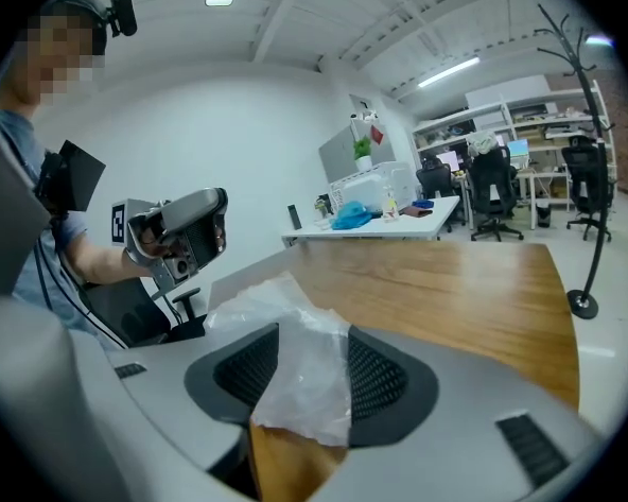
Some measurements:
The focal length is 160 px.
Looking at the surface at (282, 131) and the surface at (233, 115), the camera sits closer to the surface at (233, 115).
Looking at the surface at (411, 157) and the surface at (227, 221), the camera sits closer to the surface at (227, 221).
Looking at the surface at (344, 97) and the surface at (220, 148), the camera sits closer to the surface at (220, 148).
